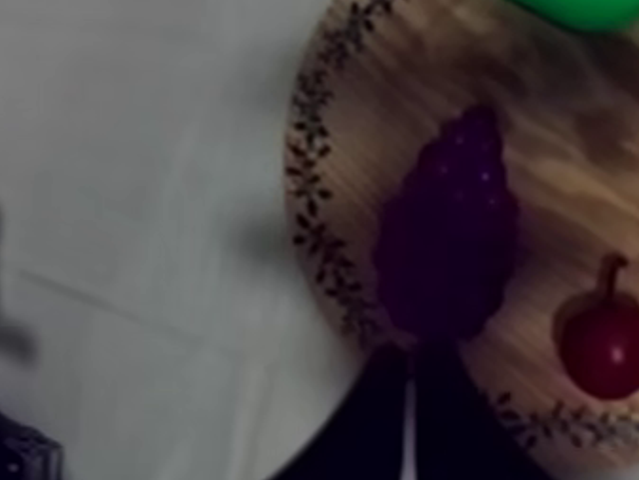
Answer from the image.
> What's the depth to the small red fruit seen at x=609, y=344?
29.8 cm
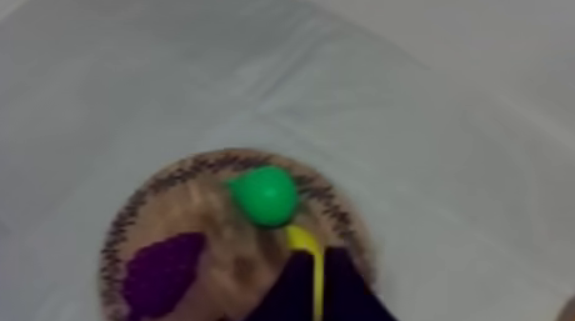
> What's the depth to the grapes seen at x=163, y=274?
47.6 cm
